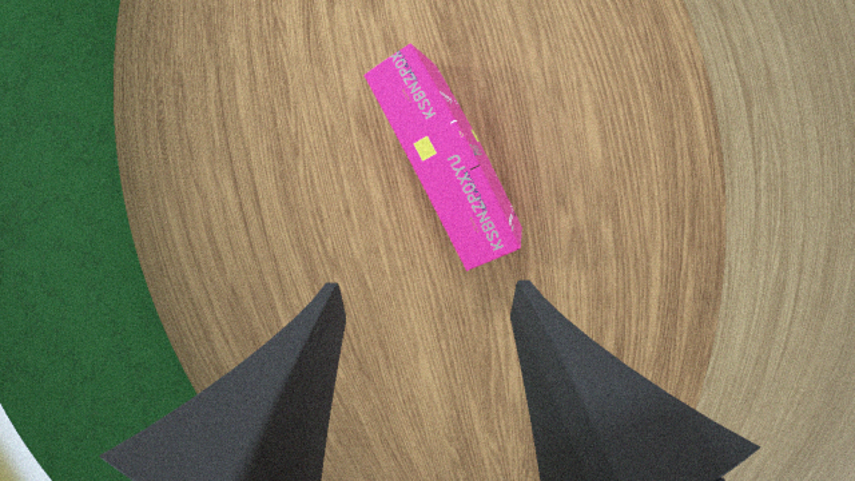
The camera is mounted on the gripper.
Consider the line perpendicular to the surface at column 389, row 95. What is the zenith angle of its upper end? Around 0 degrees.
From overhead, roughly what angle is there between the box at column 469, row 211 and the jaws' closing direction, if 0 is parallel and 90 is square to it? Around 62 degrees.
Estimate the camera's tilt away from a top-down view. Around 24 degrees.
